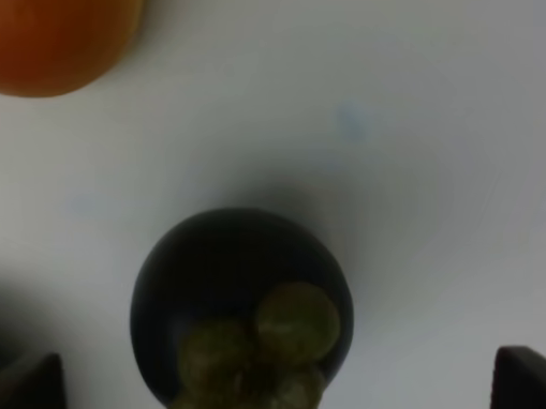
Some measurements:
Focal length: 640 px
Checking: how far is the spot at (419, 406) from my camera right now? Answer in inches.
8.9

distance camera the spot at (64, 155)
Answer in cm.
21.1

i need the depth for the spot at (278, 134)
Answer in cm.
20.7

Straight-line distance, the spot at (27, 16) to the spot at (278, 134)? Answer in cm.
8.2

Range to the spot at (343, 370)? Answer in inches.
8.8

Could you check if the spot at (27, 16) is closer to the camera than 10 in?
yes

